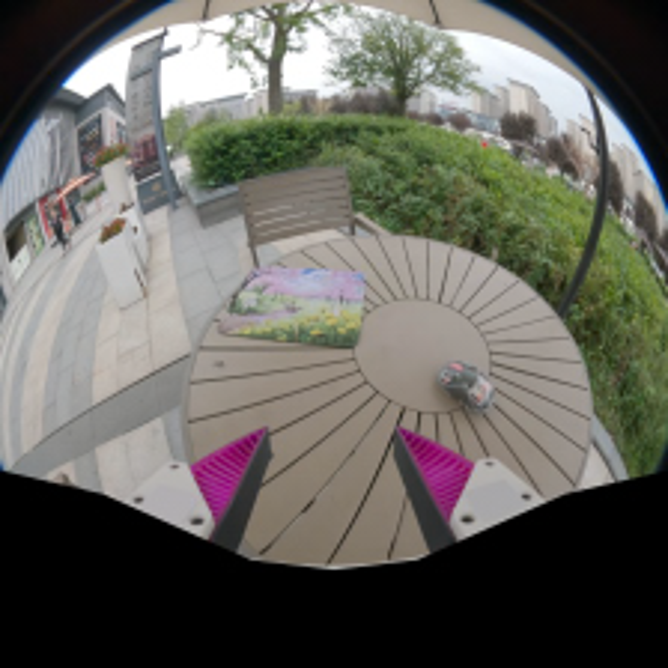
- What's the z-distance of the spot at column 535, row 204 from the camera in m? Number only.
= 1.37
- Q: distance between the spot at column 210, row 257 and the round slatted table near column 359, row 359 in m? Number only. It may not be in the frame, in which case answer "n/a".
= 2.20
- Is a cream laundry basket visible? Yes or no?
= no
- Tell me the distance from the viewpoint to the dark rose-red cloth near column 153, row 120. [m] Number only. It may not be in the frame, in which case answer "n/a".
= n/a
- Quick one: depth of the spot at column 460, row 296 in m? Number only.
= 0.53
